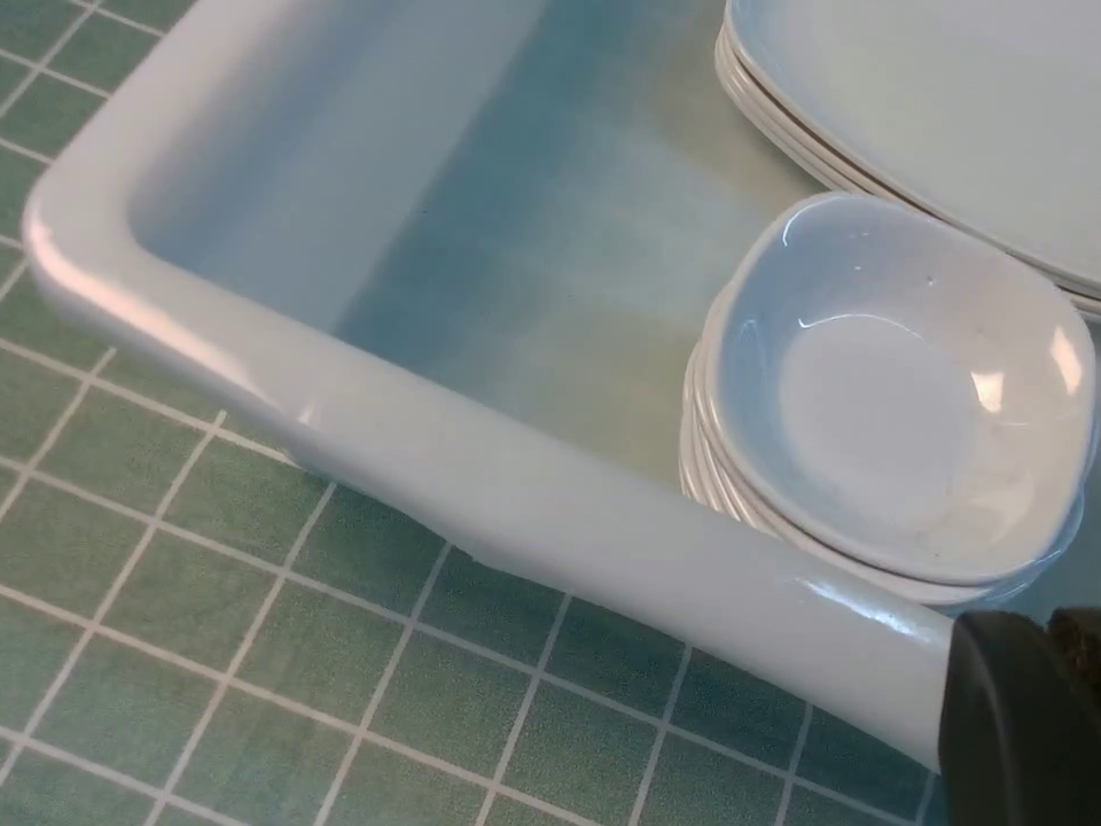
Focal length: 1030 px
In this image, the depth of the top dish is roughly 36.1 cm.
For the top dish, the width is 12.9 cm.
